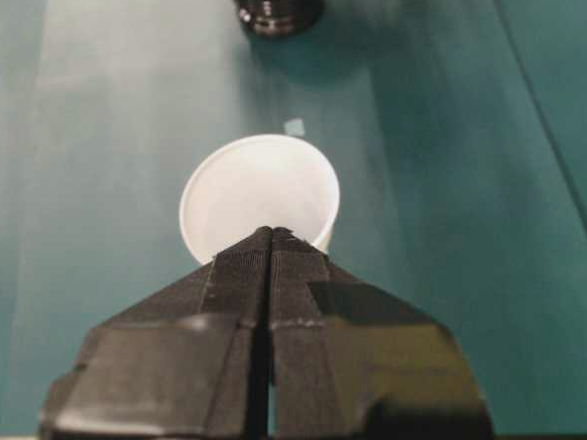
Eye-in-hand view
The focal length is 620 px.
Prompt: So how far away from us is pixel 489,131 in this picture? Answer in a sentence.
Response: The camera is 0.387 m from pixel 489,131.

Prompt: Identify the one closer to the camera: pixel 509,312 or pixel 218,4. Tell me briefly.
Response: Should be pixel 509,312.

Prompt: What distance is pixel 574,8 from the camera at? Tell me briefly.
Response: Somewhere near 0.427 m.

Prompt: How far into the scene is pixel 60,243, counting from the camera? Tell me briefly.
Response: About 0.392 m from the camera.

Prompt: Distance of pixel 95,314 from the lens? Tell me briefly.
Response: 0.362 m.

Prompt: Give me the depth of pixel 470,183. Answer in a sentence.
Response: It's about 0.370 m away.

